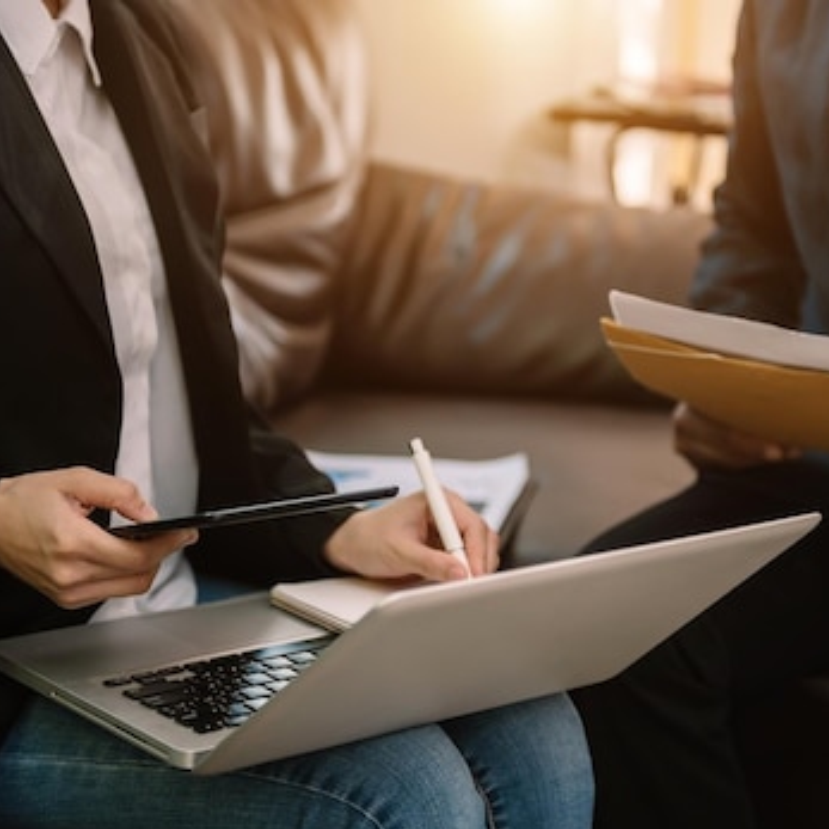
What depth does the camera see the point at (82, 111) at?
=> 5.1 feet.
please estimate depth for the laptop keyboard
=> 4.6 feet.
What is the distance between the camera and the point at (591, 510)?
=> 7.0 feet.
